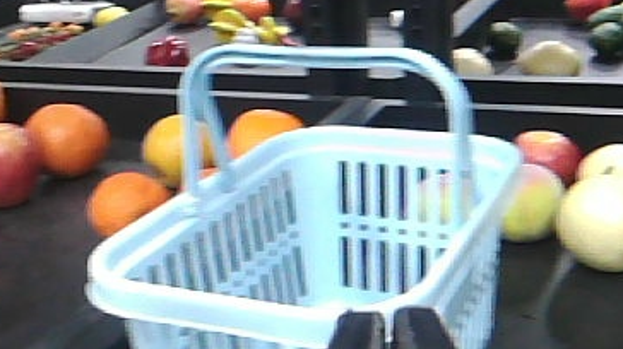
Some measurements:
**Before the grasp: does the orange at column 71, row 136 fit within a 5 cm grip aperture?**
nope

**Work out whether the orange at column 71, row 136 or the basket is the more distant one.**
the orange

